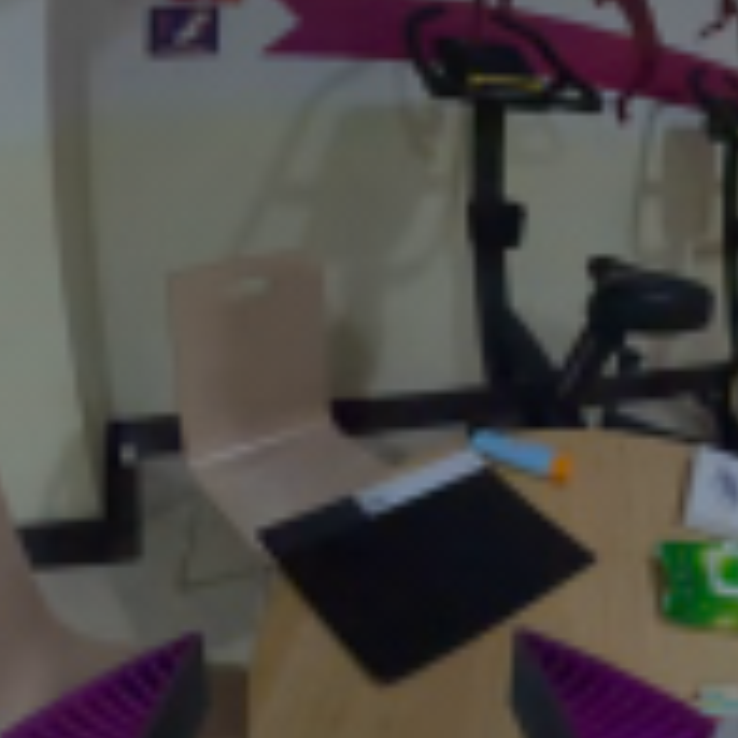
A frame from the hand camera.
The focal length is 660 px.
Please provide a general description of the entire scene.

The photo shows an indoor room in which a wooden table holds a flat black item, a blue and orange object, a green packet and a few other items partly in view. Behind the table are a pale chair and black exercise equipment standing against a light wall with dark skirting. Two purple ridged gripper fingers are visible at the bottom of the image.

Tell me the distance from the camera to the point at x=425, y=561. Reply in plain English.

Looking through the camera, the point at x=425, y=561 is about 0.71 m away.

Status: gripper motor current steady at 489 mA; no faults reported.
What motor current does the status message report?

489 mA

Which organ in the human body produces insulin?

The pancreas

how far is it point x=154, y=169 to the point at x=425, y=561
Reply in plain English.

In the real scene, point x=154, y=169 and the point at x=425, y=561 are separated by 1.50 m, point to point.

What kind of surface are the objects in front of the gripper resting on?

They are resting on a light wooden tabletop with a curved edge.

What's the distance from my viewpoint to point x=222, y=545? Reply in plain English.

Point x=222, y=545 appears at a camera distance of 1.80 m.

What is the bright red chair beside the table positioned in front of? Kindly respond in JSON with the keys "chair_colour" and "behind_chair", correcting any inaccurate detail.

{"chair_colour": "pale pinkish beige, not bright red", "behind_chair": "a light-coloured wall"}

